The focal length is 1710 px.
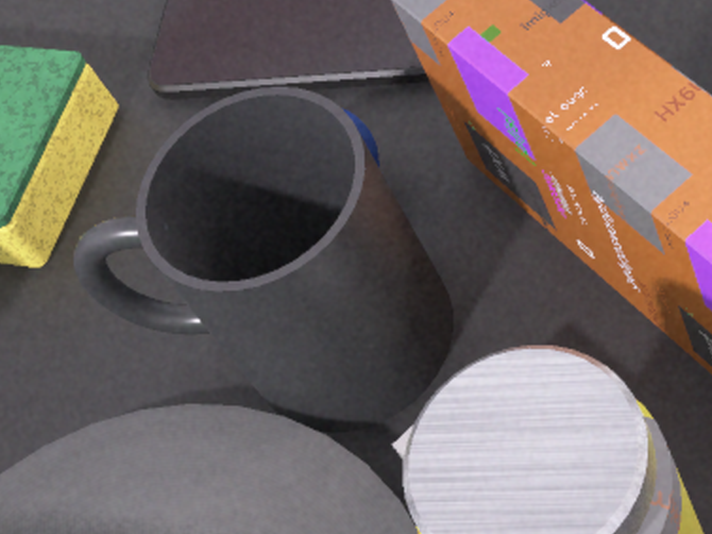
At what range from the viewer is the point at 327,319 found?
50.2cm

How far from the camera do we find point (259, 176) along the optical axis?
54.8 centimetres

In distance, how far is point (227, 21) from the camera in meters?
0.656

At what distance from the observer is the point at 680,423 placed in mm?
519

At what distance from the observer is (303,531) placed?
531mm

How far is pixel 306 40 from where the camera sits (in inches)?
25.13

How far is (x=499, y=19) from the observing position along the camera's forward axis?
504 millimetres
